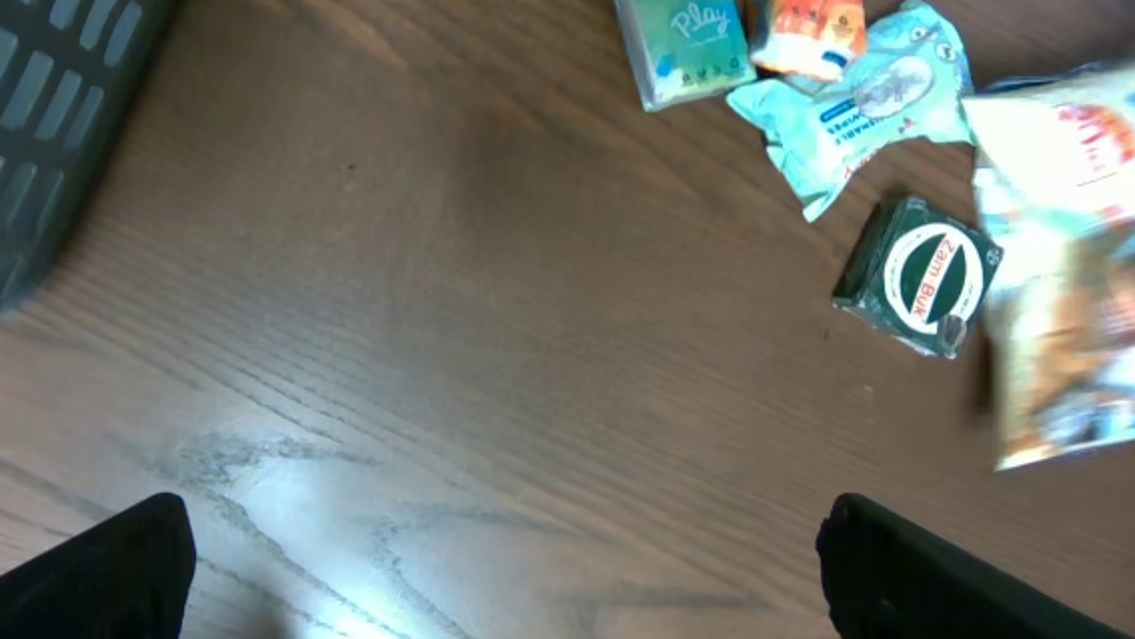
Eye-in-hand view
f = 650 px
- the dark green box broader than 5in
Reply YES or NO.
- NO
